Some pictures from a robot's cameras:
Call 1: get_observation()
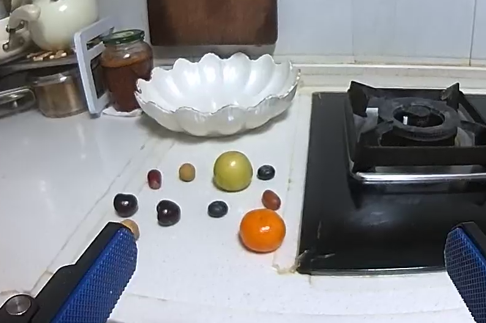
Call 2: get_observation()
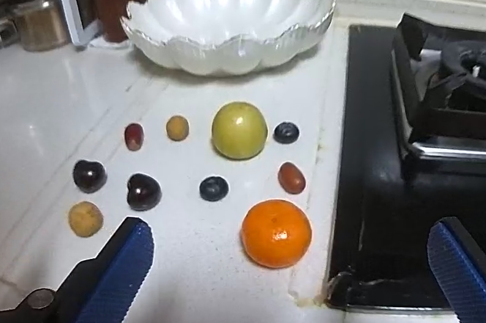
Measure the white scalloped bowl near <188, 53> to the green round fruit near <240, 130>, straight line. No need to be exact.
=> approx. 5 in
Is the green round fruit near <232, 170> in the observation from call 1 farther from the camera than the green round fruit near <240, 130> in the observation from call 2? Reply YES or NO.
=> YES
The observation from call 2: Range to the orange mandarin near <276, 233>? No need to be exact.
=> approx. 9 in
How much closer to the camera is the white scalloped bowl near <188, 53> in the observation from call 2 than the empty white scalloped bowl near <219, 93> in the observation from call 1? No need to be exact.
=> 14 in
